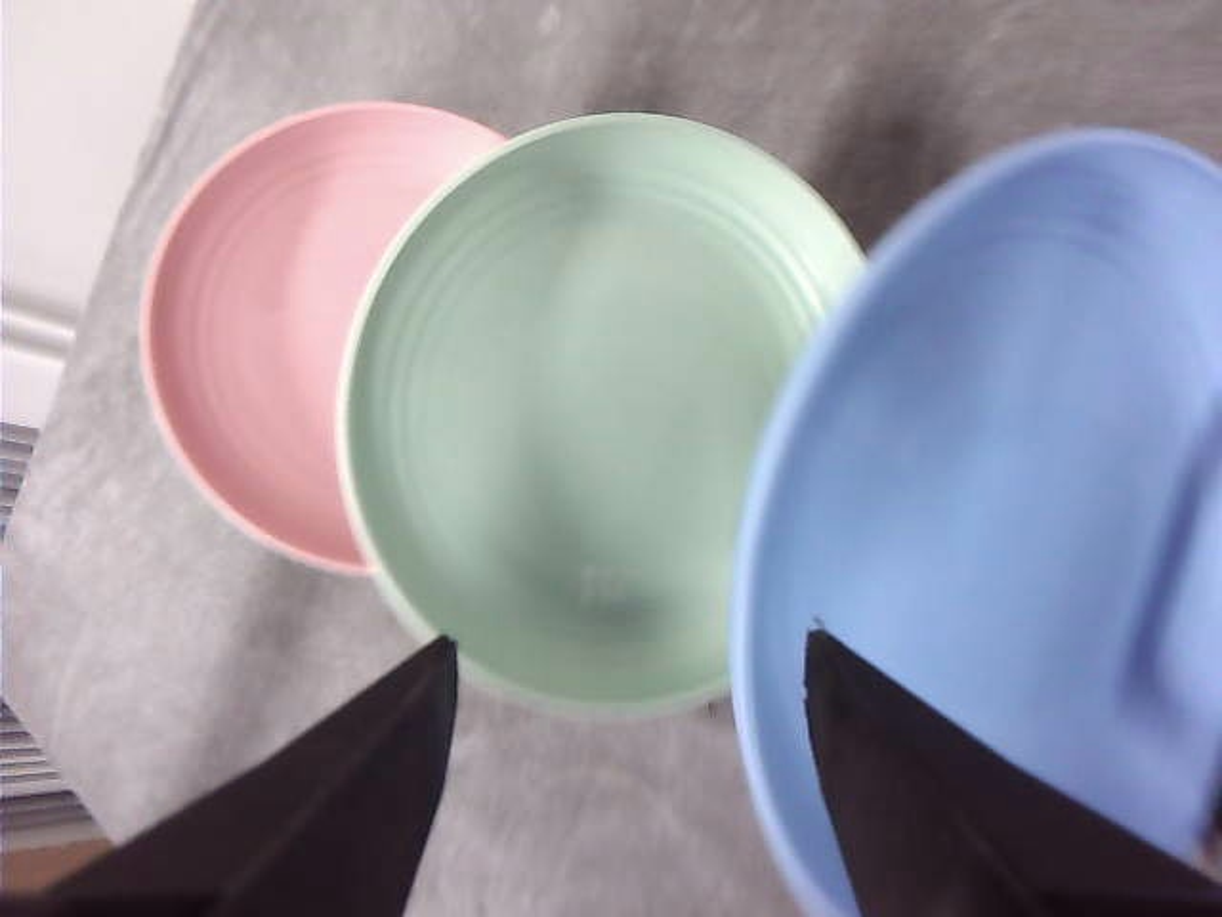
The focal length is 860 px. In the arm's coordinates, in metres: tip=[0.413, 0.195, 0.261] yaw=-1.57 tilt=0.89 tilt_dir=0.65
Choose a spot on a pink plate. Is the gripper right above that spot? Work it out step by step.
Pink plate: at (264, 258)
Spot straight below the gripper: (1010, 701)
Gap right in the picture ≈ -0.256 m
Gap up in the picture ≈ 0.184 m
Picture right, in the arm's axes = (cos(yaw), sin(yaw)) = (cos(-1.57), sin(-1.57)) = (0.001, -1.000)
Picture up, in the arm's axes = (-sin(yaw), cos(yaw)) = (1.000, 0.001)
Move = gap right × picture right + gap up × picture up = -0.256 × (0.001, -1.000) + 0.184 × (1.000, 0.001) = (0.184, 0.256) m
Goal = tip + move = (0.413, 0.195) + (0.184, 0.256) = (0.597, 0.451) m
Length of the move = √(0.184² + 0.256²) = 0.315 m
Lined up (within 0.02 m)? 0.315 ≥ 0.02, so no
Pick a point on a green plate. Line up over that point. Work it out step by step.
Green plate: at (583, 325)
Spot straight below the gripper: (1010, 701)
Gap right in the picture ≈ -0.111 m
Gap up in the picture ≈ 0.131 m
Picture right, in the arm's axes = (cos(yaw), sin(yaw)) = (cos(-1.57), sin(-1.57)) = (0.001, -1.000)
Picture up, in the arm's axes = (-sin(yaw), cos(yaw)) = (1.000, 0.001)
Move = gap right × picture right + gap up × picture up = -0.111 × (0.001, -1.000) + 0.131 × (1.000, 0.001) = (0.131, 0.111) m
Goal = tip + move = (0.413, 0.195) + (0.131, 0.111) = (0.544, 0.306) m
Length of the move = √(0.131² + 0.111²) = 0.172 m
Already lined up (within 0.02 m)? 0.172 ≥ 0.02, so no
